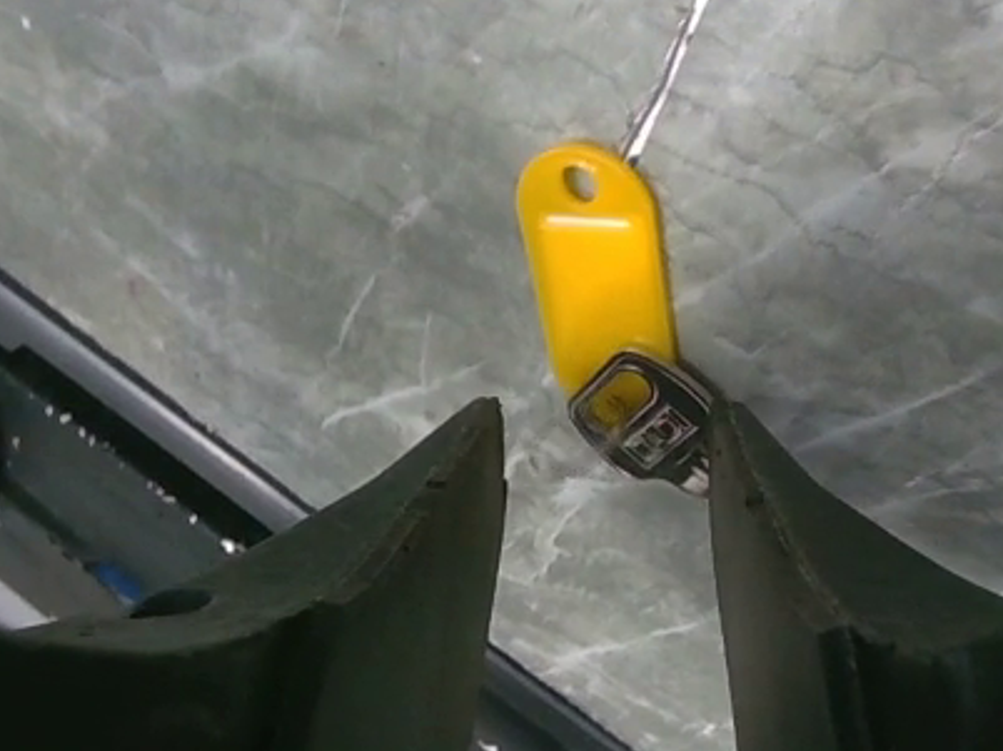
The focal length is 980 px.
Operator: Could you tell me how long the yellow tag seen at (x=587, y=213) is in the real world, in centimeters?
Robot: 3
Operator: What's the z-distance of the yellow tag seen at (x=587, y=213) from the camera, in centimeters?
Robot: 14
